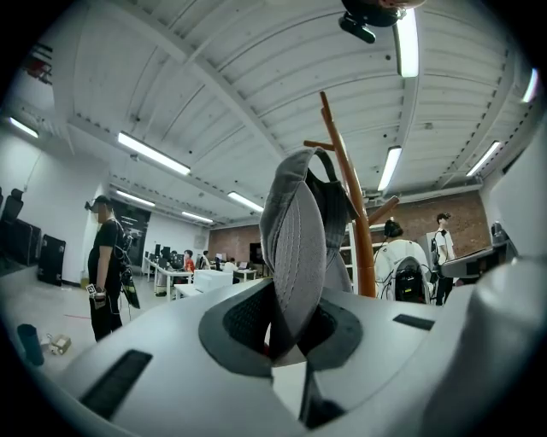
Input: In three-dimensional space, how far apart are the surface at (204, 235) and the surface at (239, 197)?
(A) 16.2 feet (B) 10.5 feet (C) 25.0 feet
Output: (B)
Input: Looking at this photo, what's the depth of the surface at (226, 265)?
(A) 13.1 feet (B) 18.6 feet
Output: (A)
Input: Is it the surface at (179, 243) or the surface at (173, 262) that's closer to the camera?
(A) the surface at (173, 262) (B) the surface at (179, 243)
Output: (A)
